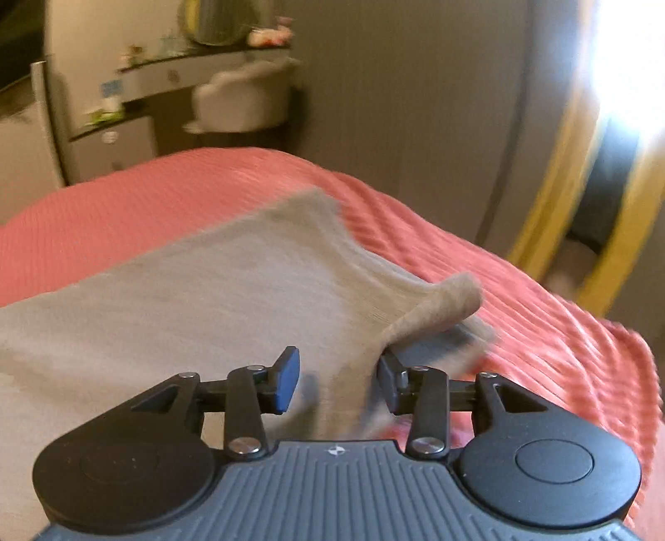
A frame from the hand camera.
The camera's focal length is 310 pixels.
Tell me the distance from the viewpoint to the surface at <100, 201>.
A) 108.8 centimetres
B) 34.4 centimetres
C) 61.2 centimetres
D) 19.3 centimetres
B
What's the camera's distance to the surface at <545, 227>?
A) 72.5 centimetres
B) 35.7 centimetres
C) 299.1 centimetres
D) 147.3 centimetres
A
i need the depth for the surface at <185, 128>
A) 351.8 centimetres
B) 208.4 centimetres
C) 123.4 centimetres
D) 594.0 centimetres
C
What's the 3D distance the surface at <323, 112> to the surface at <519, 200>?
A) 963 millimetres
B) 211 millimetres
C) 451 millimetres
A
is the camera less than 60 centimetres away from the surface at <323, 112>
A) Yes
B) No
B
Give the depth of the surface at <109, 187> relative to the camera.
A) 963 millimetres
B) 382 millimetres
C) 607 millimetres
B
